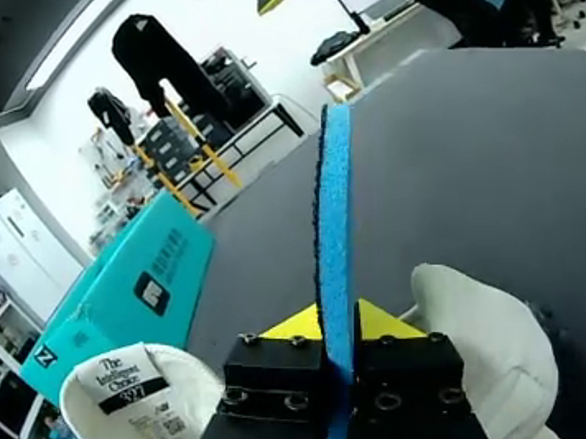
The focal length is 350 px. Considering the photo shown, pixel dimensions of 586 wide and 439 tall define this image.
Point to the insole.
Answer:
(334, 212)

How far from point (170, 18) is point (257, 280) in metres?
3.042

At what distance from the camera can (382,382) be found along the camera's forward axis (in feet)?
0.243

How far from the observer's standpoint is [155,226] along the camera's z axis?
594 mm

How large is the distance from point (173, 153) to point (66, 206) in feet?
4.932

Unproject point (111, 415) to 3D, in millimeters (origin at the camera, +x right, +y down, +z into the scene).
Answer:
(-89, 95, 130)

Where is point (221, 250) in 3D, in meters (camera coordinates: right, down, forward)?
(-0.140, 0.063, 0.670)

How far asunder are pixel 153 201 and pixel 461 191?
1.791ft

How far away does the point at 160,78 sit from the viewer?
1.914 meters

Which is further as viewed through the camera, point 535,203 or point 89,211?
point 89,211

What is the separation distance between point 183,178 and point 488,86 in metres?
2.712

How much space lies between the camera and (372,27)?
7.772ft

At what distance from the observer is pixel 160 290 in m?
0.504

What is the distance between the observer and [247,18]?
2.652 meters

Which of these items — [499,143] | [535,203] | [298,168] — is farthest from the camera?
[298,168]

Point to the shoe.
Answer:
(488, 360)

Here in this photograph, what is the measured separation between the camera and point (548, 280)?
0.178 metres

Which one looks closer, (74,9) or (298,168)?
(298,168)

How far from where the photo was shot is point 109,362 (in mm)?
131
